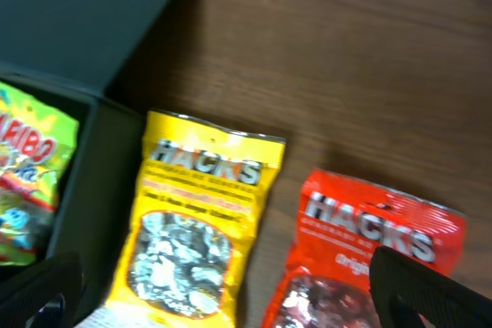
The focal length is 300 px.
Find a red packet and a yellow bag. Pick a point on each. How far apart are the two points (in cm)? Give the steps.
Red packet: at (358, 215), depth ≈ 21.1 cm
Yellow bag: at (210, 165), depth ≈ 23.0 cm
Gap in the image plane ≈ 11.2 cm
Depth gap = 23.0 - 21.1 = 1.9 cm
Straight-line distance = √(gap in the image plane² + depth gap²) = √(11.2² + 1.9²) = 11.4 cm
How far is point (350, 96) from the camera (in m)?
0.233
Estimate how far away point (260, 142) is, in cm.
22.2
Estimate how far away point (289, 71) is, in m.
0.243
